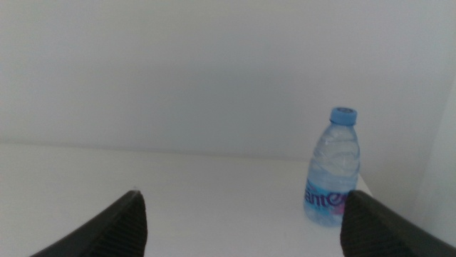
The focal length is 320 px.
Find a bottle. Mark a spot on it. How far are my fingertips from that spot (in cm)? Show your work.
Where the fingertips would meet: pixel (243, 217), depth: about 11.9 cm
Bottle: pixel (333, 169), depth: about 41.8 cm
Ahead = object depth - fingertip depth = 41.8 - 11.9 = 29.9 cm
Right of the fingertips: about 13.5 cm
Down from the fingertips: about 1.9 cm
Distance = sqrt(ahead^2 + right^2 + down^2) = sqrt(29.9^2 + 13.5^2 + 1.9^2) = 32.9 cm
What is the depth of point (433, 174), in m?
0.590
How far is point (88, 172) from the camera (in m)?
0.556
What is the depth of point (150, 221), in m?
0.440
